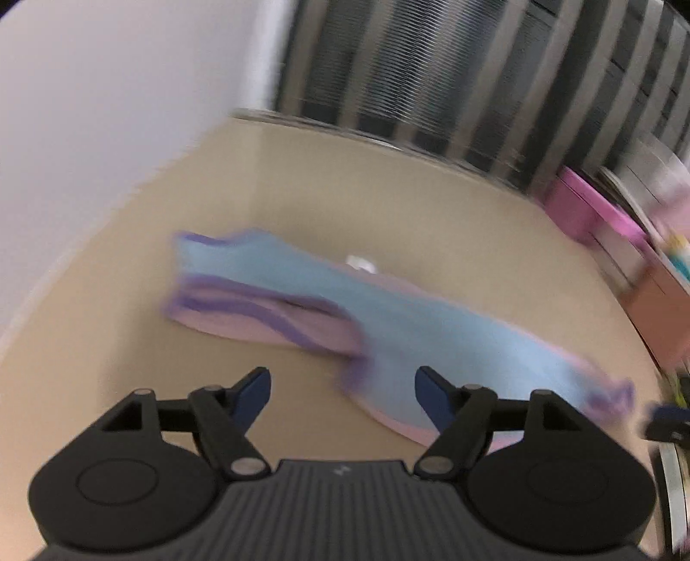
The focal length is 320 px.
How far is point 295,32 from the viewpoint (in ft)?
1.786

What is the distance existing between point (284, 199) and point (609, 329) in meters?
0.554

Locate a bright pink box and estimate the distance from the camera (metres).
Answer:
[582,206], 0.606 metres

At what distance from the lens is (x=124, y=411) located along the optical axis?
0.074 meters

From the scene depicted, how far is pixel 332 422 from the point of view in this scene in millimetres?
213

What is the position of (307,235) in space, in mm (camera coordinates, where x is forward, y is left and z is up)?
(361, 42, 68)

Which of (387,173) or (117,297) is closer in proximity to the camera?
(117,297)

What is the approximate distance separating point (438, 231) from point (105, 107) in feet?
1.511

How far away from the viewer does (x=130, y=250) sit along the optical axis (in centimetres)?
27.4

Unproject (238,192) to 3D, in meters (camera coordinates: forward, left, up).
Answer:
(0.394, 0.138, 0.135)

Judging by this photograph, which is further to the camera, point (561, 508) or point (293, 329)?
point (293, 329)

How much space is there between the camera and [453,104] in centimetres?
64.5

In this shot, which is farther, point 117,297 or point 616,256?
point 616,256

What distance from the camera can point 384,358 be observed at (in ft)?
0.863

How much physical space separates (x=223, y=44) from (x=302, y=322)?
540 millimetres

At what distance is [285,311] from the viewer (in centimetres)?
27.3

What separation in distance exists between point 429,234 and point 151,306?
0.356 metres

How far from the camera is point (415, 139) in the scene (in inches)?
28.01
